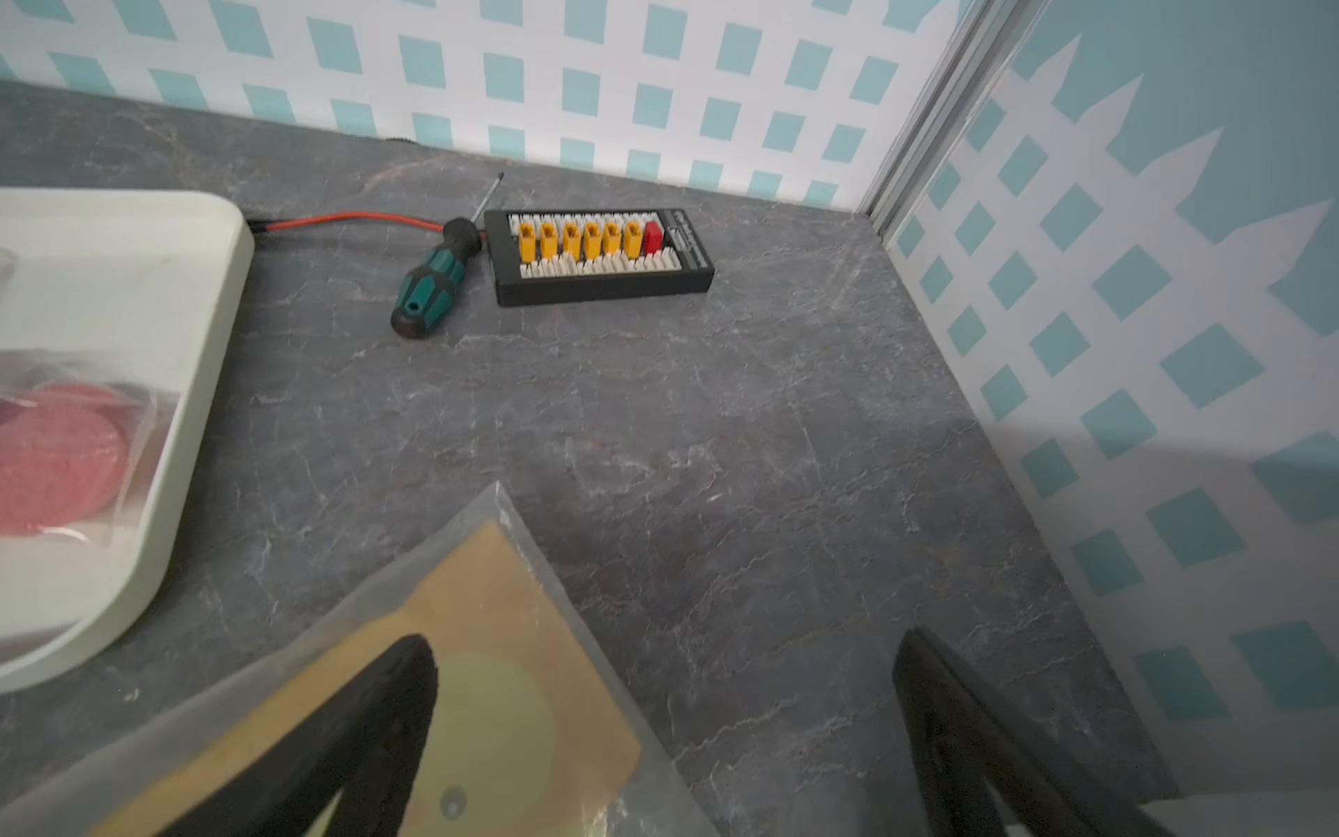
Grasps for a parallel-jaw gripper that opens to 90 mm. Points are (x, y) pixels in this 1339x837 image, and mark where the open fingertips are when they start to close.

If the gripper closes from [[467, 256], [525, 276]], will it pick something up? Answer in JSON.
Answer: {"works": false, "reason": "finger_hits_object"}

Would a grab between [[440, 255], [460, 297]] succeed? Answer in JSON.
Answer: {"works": false, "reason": "too_narrow"}

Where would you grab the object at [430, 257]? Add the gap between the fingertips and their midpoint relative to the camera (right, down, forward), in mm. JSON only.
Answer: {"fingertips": [[395, 257], [492, 329]], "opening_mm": 80, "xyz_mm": [-128, -62, 278]}

